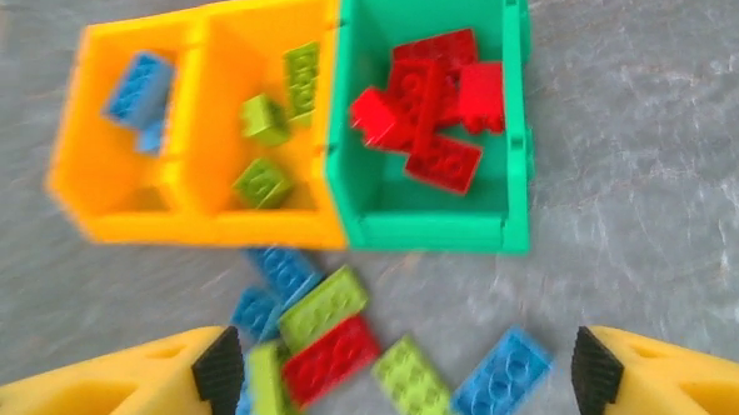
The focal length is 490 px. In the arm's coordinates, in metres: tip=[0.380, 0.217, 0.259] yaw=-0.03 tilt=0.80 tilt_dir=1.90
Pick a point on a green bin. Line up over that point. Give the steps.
Green bin: pixel (432, 231)
Going straight down, the gripper lands at: (536, 320)
Offset right in the picture ≈ -0.057 m
Offset up in the picture ≈ 0.054 m
Picture right, in the arm's axes = (cos(yaw), sin(yaw)) = (cos(-0.03), sin(-0.03)) = (1.000, -0.030)
Picture up, in the arm's axes = (-sin(yaw), cos(yaw)) = (0.030, 1.000)
Move = offset right · picture right + offset up · picture up = -0.057 · (1.000, -0.030) + 0.054 · (0.030, 1.000) = (-0.055, 0.056) m
Target = tip + move = (0.380, 0.217) + (-0.055, 0.056) = (0.325, 0.273) m
Distance to move = √((-0.055)² + 0.056²) = 0.078 m
Lined up before moving (within 0.02 m)? 0.078 ≥ 0.02, so no
